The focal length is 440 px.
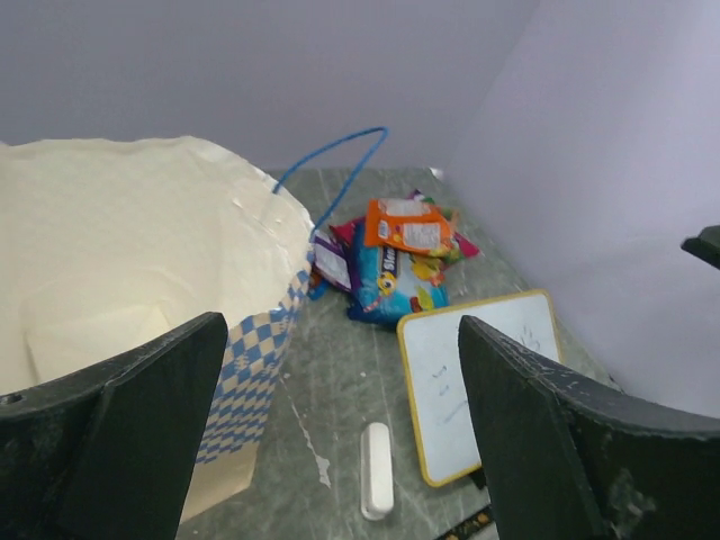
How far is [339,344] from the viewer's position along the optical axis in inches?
25.94

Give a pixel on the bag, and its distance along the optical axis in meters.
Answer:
[136, 259], 0.520 meters

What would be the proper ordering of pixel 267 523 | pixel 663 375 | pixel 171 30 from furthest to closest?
1. pixel 663 375
2. pixel 171 30
3. pixel 267 523

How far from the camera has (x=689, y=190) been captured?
2.354 feet

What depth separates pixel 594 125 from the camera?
827 millimetres

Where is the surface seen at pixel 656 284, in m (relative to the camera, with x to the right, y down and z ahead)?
(0.533, 0.019, 0.779)

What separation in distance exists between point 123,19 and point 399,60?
47.5 centimetres

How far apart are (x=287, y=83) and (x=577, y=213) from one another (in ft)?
2.011

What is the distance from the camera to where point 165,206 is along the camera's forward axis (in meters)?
0.457

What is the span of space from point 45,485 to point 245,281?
42.0cm

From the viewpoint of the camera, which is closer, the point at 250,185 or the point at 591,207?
the point at 250,185

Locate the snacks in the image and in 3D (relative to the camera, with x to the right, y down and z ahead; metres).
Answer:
[397,255], at (0.065, -0.029, 0.730)

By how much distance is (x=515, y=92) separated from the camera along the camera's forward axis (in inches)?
37.59

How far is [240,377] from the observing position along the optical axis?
0.309 meters

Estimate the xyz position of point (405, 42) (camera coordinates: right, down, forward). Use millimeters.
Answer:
(88, -430, 815)

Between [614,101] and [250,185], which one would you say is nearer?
[250,185]

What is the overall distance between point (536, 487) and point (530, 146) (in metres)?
0.973

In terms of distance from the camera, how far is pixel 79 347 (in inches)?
19.99

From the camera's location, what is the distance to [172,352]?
11.2cm
